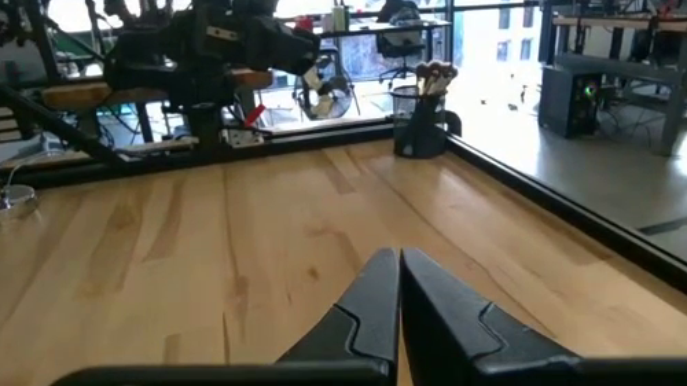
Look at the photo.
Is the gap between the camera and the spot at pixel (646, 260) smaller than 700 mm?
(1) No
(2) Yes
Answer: 2
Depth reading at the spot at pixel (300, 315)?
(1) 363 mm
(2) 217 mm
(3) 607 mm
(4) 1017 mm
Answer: 1
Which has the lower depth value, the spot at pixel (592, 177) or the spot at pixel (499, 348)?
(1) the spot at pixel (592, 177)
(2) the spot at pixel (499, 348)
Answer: 2
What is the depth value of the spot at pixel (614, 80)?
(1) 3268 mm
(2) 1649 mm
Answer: 1
